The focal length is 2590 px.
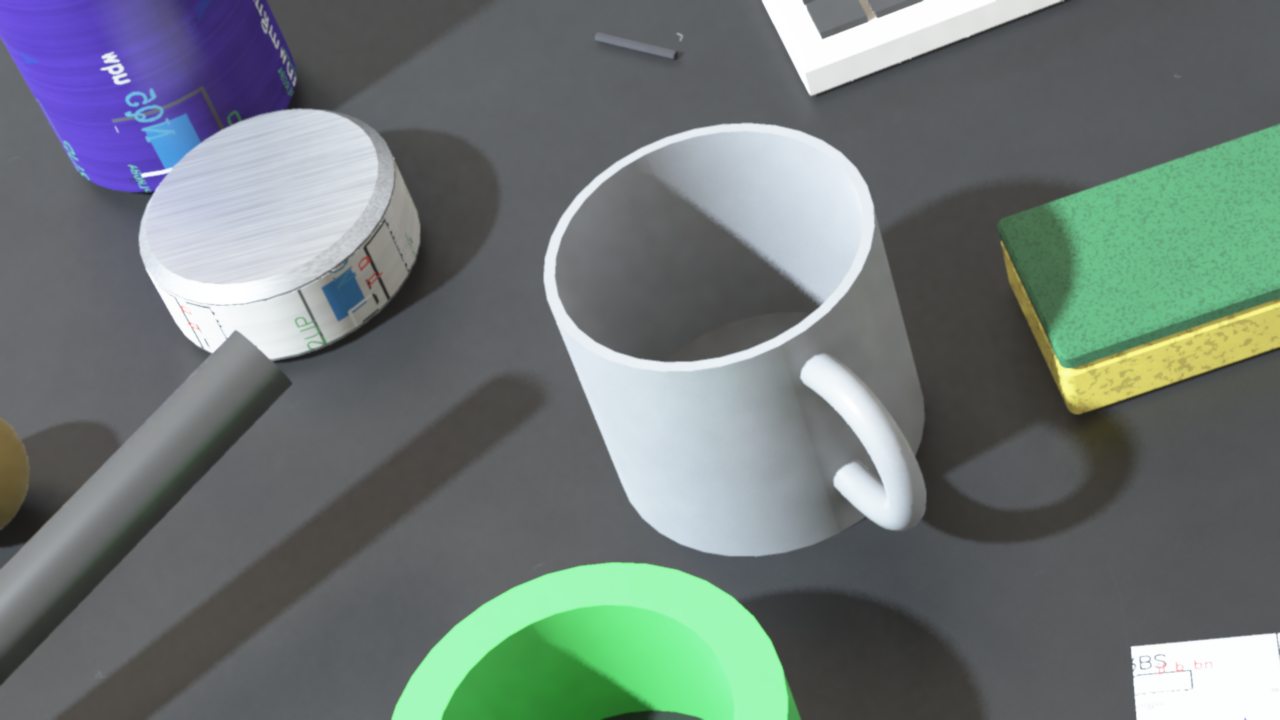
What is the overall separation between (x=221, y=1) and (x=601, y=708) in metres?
0.290

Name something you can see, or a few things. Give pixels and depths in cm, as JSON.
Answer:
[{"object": "mug", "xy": [726, 285], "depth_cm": 76.0}]

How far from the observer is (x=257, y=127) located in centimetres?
83.8

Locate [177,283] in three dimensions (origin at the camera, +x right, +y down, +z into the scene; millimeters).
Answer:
(-143, -24, 800)

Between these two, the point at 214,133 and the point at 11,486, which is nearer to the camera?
the point at 11,486

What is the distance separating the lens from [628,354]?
0.751m

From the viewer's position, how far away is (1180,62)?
2.634 ft

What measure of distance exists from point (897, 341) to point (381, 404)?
0.174 meters

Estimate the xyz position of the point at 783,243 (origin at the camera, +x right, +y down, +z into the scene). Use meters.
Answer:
(0.041, -0.033, 0.746)

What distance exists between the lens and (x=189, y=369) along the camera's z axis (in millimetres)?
823

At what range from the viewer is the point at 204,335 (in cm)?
81.1

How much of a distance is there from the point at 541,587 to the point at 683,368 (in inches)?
2.64

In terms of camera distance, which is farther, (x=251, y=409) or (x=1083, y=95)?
(x=1083, y=95)

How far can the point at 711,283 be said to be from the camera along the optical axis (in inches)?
29.87

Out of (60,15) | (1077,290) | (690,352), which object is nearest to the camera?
(1077,290)

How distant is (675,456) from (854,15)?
0.203 metres

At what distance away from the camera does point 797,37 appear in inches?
32.83

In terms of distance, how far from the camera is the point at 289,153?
825 millimetres
